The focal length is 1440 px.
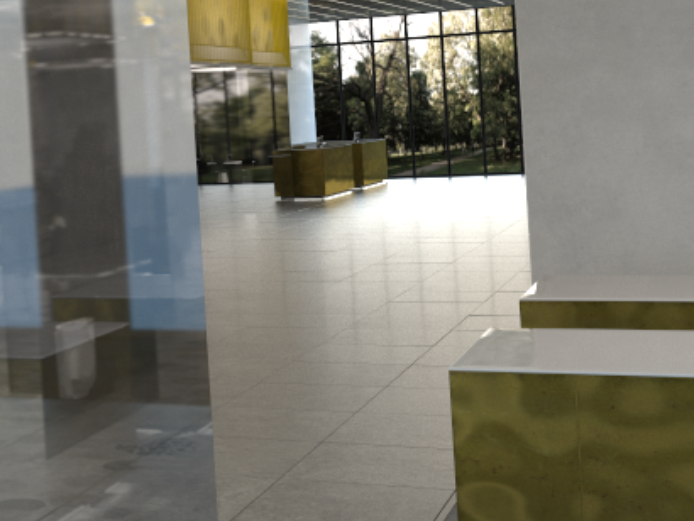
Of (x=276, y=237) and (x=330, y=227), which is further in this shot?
(x=330, y=227)

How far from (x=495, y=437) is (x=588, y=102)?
6308 millimetres

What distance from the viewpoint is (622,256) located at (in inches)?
562

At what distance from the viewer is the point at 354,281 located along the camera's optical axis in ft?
74.8

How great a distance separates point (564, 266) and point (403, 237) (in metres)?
15.7

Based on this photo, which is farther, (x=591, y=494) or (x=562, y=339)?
(x=562, y=339)

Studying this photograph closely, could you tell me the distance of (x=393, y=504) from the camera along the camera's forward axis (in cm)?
1009

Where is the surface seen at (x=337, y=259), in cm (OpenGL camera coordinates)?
(-23, 3, -2617)

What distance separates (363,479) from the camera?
10758 millimetres

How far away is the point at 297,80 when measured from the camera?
5271 centimetres

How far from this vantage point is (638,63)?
14050 millimetres

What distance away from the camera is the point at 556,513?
8481mm

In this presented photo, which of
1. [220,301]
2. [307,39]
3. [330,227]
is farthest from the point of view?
[307,39]

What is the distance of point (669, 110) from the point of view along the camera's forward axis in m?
14.0

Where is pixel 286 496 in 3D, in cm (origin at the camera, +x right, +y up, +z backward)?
(-44, -160, -1027)

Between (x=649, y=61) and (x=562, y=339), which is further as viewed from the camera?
(x=649, y=61)

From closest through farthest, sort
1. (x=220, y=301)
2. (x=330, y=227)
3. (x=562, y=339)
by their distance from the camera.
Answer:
(x=562, y=339), (x=220, y=301), (x=330, y=227)

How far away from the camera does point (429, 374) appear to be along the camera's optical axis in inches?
586

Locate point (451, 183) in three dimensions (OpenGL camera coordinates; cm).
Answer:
(316, 256, -4965)

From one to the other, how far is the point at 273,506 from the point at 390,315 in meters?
9.12

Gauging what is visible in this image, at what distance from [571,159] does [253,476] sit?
16.5ft

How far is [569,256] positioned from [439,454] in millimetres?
3467

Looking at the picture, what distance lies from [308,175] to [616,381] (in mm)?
35992
